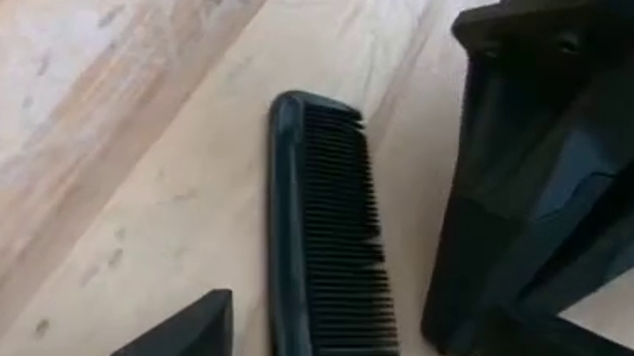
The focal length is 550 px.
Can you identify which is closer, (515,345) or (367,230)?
(515,345)

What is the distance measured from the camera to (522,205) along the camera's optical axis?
109 mm

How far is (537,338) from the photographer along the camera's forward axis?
0.08m

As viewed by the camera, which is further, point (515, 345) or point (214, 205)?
point (214, 205)

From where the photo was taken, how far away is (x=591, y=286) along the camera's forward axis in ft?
0.40

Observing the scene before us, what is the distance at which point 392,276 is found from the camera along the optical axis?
0.413ft

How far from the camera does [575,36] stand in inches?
4.23

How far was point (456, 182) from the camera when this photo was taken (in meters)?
0.12

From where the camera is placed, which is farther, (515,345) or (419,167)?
(419,167)

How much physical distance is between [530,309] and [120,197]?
0.264ft

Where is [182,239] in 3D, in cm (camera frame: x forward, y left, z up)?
(11.0, 2.7, -1.3)

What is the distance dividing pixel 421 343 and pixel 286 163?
51 millimetres

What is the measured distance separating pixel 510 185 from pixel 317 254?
4.3 centimetres

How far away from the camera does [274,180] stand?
12.2 cm

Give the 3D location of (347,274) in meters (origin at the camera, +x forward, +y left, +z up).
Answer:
(0.120, -0.007, -0.021)

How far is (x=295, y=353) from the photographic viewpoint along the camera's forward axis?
0.352ft

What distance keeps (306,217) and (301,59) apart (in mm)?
44

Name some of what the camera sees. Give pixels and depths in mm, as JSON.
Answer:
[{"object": "black comb", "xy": [332, 301], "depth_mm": 116}]
